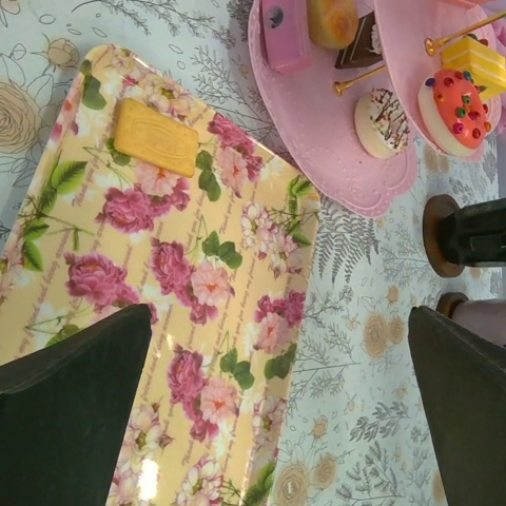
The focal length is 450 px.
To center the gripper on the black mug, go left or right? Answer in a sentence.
I'm going with right.
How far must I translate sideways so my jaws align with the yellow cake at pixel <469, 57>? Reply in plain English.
Roughly 15.2 cm to the right for the yellow cake at pixel <469, 57>.
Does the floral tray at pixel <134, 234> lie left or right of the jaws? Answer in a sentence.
I'd say left.
